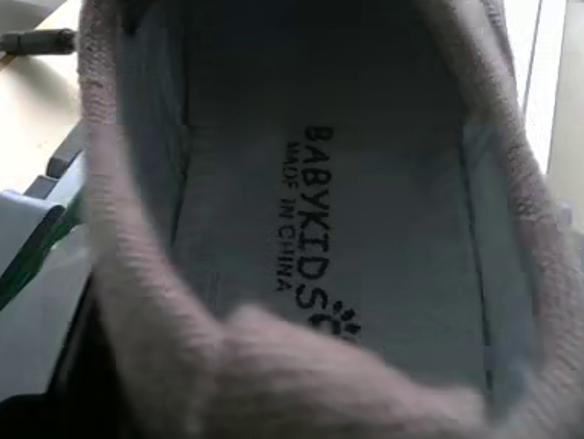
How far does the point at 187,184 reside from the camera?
10.1 cm

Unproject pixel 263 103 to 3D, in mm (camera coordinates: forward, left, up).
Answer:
(104, 5, 20)

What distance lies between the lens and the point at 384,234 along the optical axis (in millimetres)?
94

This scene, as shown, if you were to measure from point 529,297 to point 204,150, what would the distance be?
5.9 cm

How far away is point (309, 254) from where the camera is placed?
0.315 feet

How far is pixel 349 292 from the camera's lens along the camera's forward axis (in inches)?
3.62

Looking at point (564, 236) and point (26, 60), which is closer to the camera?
point (564, 236)

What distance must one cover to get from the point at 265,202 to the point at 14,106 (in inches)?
6.66

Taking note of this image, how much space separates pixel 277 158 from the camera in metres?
0.103

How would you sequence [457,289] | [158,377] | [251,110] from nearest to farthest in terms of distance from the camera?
[158,377] < [457,289] < [251,110]

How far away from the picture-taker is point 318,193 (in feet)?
0.329

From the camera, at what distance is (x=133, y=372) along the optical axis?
0.060 metres

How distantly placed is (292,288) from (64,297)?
0.035m

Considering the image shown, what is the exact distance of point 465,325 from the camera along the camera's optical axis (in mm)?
79

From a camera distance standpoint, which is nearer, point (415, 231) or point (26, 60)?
point (415, 231)

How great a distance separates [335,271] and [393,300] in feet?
0.034

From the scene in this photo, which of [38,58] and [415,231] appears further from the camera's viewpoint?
[38,58]

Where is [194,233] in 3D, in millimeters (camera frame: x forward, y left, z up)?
(98, 16, -2)

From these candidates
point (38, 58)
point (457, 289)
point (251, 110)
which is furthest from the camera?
point (38, 58)

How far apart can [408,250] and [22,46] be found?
20.6 cm

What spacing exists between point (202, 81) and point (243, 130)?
0.011 meters

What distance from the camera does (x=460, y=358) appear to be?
0.248 feet

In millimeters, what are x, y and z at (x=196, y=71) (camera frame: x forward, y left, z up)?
(100, 16, 25)
